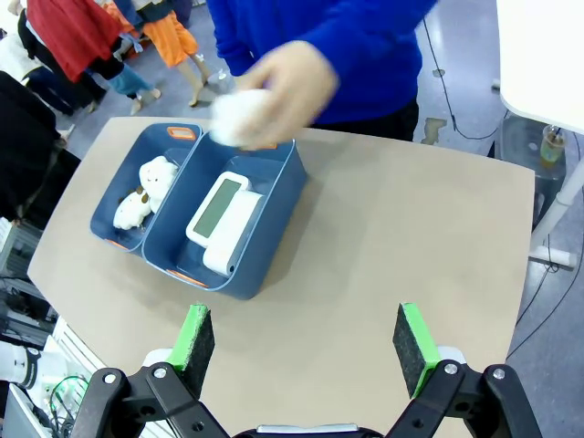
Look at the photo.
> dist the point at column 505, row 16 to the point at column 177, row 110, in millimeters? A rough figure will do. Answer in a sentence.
Going straight from the point at column 505, row 16 to the point at column 177, row 110 covers 2399 mm.
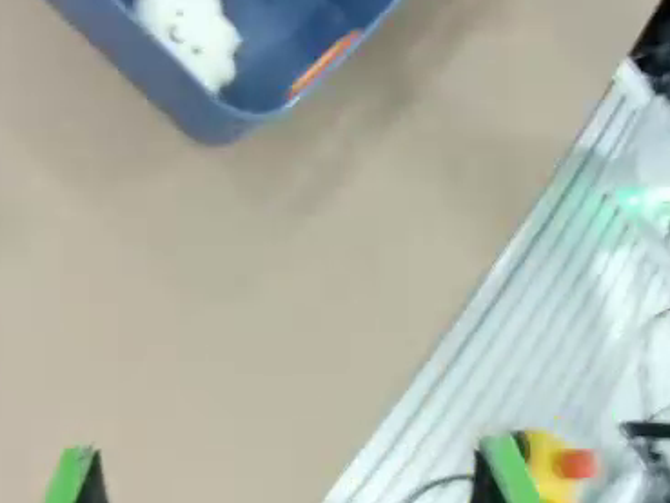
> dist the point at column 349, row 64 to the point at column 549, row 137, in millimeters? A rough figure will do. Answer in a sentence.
Going straight from the point at column 349, row 64 to the point at column 549, row 137 covers 237 mm.
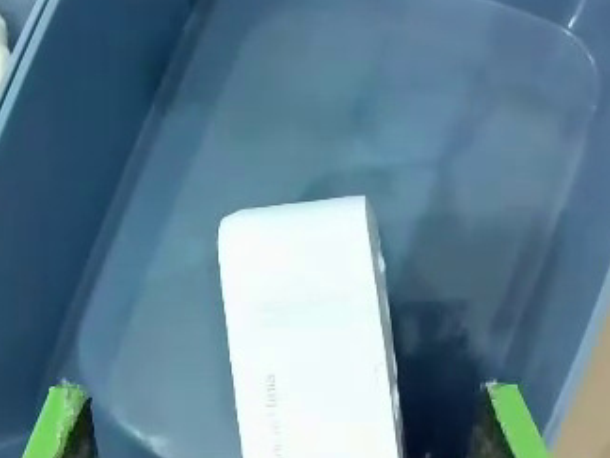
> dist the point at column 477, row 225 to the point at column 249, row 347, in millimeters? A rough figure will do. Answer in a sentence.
Going straight from the point at column 477, row 225 to the point at column 249, row 347 covers 114 mm.
